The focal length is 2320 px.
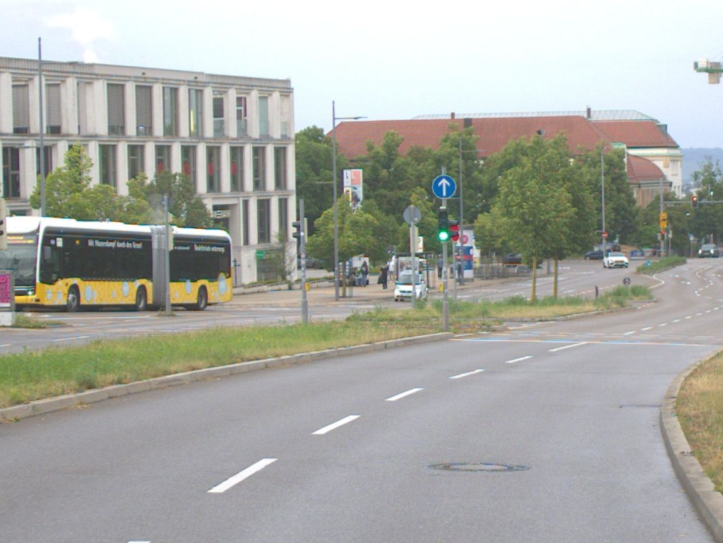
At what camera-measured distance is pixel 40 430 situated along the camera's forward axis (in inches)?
893

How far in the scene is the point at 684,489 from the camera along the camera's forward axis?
1728cm

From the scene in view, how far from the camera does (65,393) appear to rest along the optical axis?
2620 centimetres

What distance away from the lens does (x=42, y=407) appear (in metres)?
24.2

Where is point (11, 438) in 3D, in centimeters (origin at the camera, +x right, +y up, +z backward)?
(-324, -153, -2142)

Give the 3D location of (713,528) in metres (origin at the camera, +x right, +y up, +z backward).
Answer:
(2.20, -1.59, -14.46)

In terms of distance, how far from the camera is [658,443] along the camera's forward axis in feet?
71.8

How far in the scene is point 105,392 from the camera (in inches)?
1066

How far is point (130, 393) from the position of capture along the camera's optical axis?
27.7 m

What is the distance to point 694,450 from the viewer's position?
19616 mm

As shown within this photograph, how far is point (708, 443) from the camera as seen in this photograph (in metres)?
20.5
